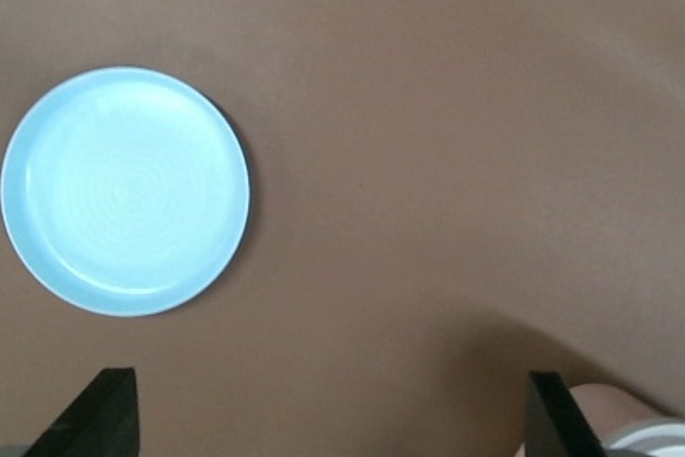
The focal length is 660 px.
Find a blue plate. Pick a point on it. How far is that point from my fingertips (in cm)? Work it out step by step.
Where the fingertips would meet: at (331, 407), depth ≈ 16.4 cm
Blue plate: at (123, 175), depth ≈ 50.2 cm
Ahead = object depth − fingertip depth = 50.2 − 16.4 = 33.8 cm
Right of the fingertips ≈ -18.0 cm
Down from the fingertips ≈ -4.9 cm
Distance = √(ahead² + right² + down²) = √(33.8² + (-18.0)² + (-4.9)²) = 38.6 cm
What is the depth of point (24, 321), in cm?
50.7
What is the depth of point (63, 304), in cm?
50.7
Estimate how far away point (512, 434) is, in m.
0.52
